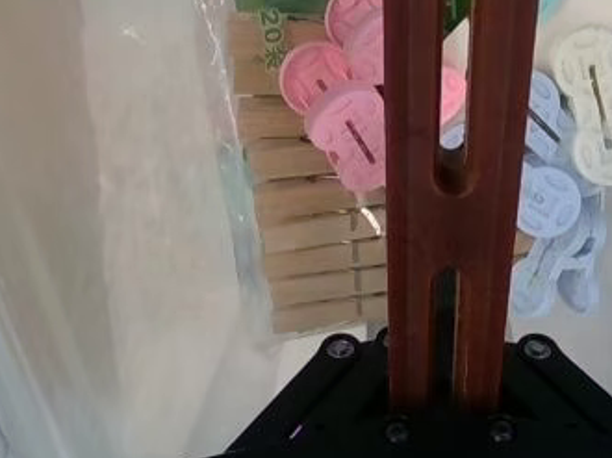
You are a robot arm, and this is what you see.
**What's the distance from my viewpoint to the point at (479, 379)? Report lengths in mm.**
125 mm

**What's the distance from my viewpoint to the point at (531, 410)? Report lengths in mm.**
133 mm

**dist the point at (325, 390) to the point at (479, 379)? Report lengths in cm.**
3.1 cm

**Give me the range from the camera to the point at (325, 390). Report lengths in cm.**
14.2 cm

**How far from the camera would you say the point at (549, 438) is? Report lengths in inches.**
4.7 in

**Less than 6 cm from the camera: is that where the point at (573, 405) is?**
No

